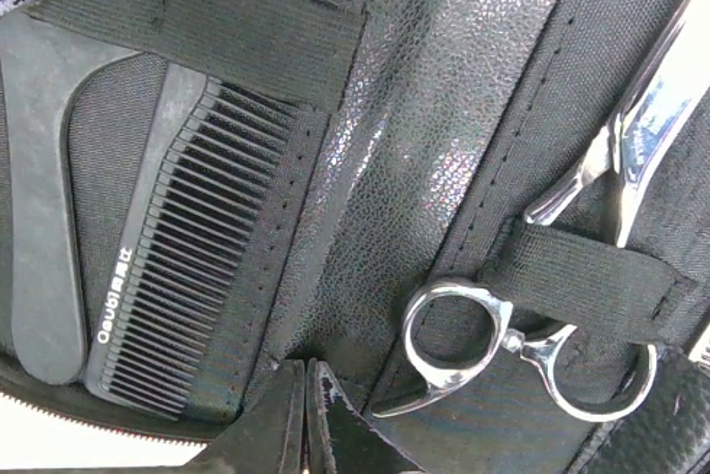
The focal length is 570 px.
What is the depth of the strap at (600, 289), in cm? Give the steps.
True size ~ 4.0 cm
Edge pixels: (496, 258), (671, 310)
Size in the image = sqrt((671 - 496)**2 + (310 - 258)**2) = 183 px
Distance = focal length * true size / size in the image = 570 * 4.0 / 183 = 12.5 cm
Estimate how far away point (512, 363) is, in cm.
13.3
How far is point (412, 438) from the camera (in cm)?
15.2
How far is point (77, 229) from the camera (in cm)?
14.2
